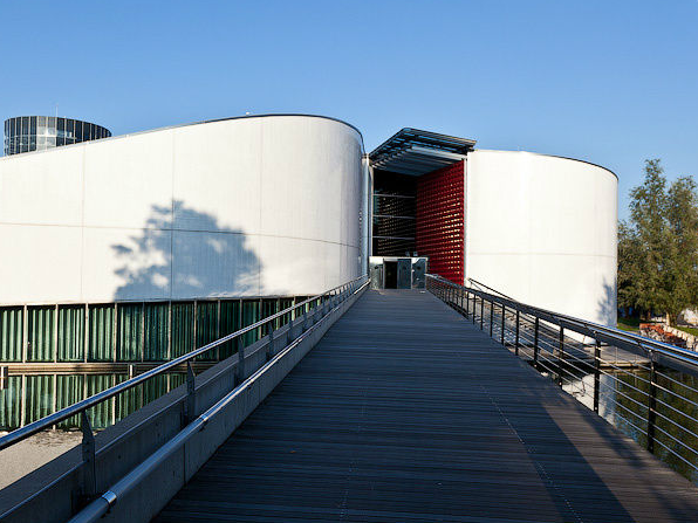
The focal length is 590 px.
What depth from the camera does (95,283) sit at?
23.3 m

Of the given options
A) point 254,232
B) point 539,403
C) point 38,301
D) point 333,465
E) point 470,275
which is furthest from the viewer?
point 470,275

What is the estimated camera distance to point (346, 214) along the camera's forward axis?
33.2 meters

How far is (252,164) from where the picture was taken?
1070 inches

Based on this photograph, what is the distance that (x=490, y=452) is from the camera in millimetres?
5311

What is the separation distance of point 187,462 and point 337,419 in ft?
7.14

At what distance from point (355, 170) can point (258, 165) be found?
9.12 meters

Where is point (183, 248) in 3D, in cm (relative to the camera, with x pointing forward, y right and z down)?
(2485, -704, -54)

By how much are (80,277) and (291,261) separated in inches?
372

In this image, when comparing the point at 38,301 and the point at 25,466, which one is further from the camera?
the point at 38,301

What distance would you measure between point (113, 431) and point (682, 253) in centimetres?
5818

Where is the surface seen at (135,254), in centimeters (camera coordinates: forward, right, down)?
(2408, -881, -28)

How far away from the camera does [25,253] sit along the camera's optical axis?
2258 cm

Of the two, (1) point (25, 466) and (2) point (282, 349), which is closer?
(2) point (282, 349)

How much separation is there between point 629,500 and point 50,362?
76.9ft

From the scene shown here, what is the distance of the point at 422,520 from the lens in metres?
3.80

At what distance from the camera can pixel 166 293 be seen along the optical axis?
24383mm

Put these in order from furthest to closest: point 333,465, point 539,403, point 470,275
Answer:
point 470,275, point 539,403, point 333,465

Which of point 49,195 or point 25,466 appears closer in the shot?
point 25,466

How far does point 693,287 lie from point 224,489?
5568 cm

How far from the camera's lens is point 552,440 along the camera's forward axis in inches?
225

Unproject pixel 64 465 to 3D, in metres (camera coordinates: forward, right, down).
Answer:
(3.05, -1.51, 1.08)

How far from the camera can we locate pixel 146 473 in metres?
3.25
